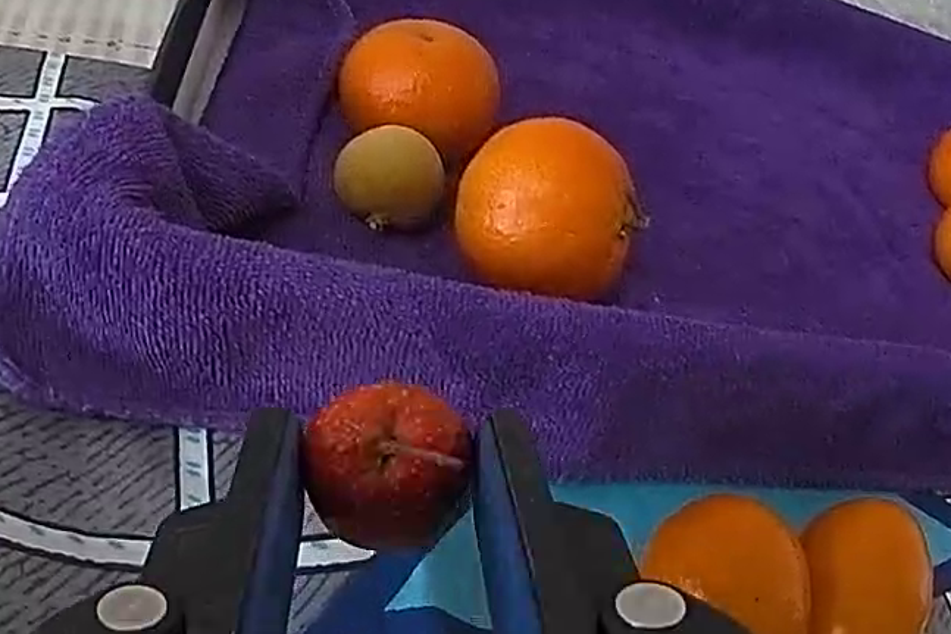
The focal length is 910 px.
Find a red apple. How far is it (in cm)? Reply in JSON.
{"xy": [387, 455], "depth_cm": 10.9}
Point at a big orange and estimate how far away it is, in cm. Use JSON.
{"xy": [722, 547], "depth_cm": 13.9}
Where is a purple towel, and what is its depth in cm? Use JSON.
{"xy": [166, 269], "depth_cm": 15.1}
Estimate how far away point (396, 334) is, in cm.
15.7
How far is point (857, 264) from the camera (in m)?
0.250
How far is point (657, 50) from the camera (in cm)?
32.8
